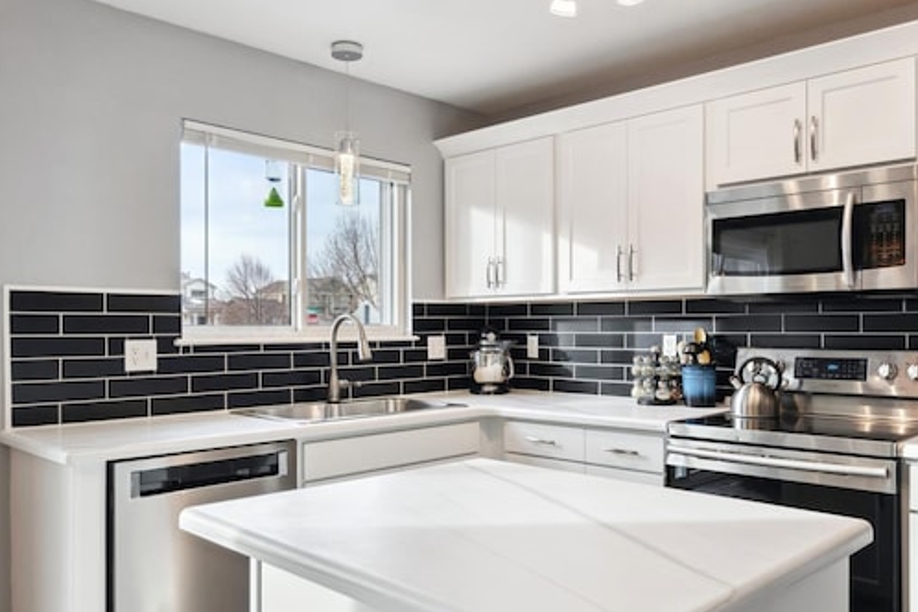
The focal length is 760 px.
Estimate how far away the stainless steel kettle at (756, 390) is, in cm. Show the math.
Edges: (756, 355), (756, 417)
Physical size ≈ 22.1 cm
Size in the image = 417 - 355 = 62 px
Distance = focal length × physical size / size in the image = 760 × 22.1 / 62 = 270.9 cm
